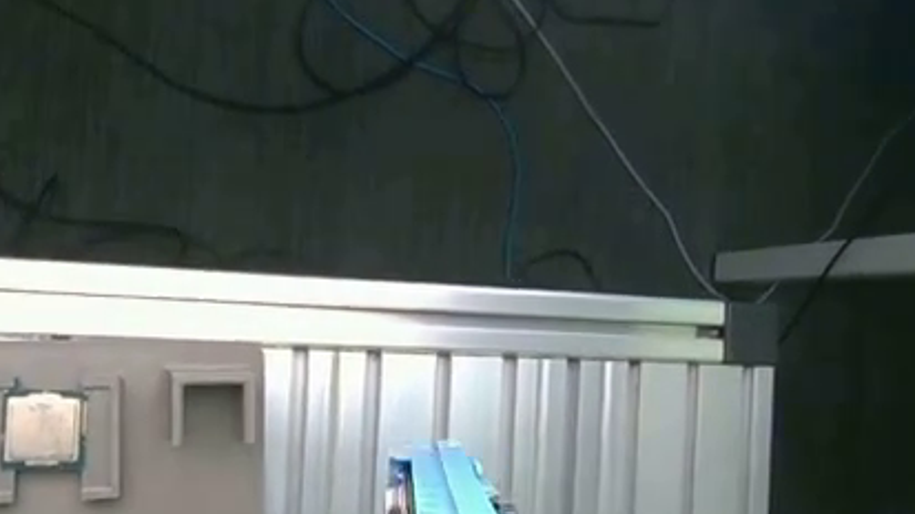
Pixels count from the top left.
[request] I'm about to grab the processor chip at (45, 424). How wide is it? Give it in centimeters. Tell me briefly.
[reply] The processor chip at (45, 424) has a width of 3.5 cm.
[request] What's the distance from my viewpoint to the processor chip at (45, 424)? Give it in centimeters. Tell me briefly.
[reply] The z-distance from the camera to the processor chip at (45, 424) is 40.5 cm.
